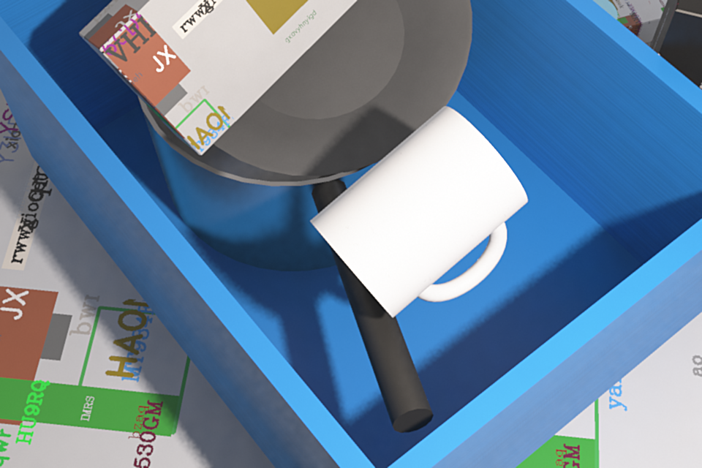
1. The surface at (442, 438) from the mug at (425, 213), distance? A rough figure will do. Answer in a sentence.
Measured point to point, the surface at (442, 438) and the mug at (425, 213) are 11 cm apart.
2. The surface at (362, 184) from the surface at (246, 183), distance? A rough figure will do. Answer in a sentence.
Measured point to point, the surface at (362, 184) and the surface at (246, 183) are 12 cm apart.
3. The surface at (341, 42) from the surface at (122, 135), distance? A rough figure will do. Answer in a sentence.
Measured point to point, the surface at (341, 42) and the surface at (122, 135) are 21 cm apart.
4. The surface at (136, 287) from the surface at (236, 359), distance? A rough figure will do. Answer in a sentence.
Measured point to point, the surface at (136, 287) and the surface at (236, 359) are 19 cm apart.
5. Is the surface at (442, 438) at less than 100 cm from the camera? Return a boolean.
true
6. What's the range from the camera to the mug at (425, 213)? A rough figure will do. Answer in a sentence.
The mug at (425, 213) appears at a camera distance of 52 cm.
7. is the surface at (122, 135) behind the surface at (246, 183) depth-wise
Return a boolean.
true
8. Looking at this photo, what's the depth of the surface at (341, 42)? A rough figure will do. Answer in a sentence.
The surface at (341, 42) appears at a camera distance of 67 cm.
